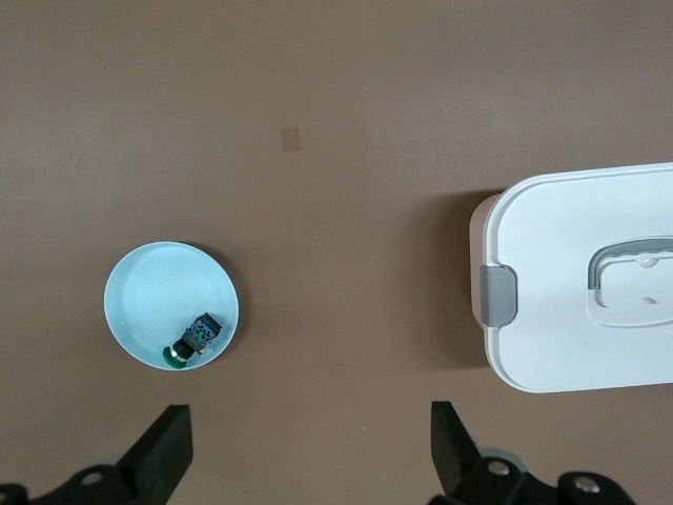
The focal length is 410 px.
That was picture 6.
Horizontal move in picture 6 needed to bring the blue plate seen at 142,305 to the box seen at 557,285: right.
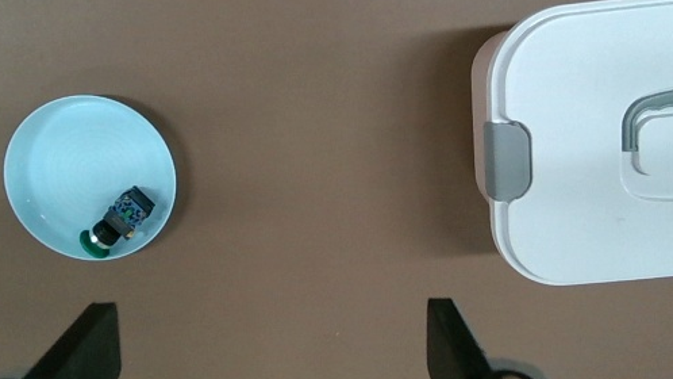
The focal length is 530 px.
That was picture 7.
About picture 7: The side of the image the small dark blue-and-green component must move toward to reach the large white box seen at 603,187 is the right.
